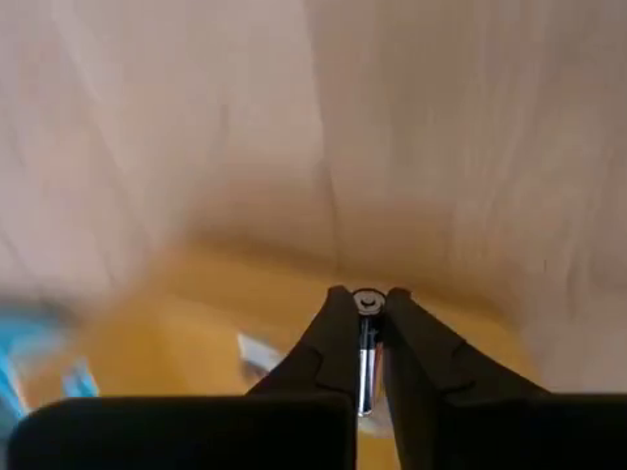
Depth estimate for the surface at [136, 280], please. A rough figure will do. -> 23 centimeters
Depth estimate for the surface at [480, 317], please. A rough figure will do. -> 18 centimeters
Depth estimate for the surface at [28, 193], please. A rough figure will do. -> 21 centimeters
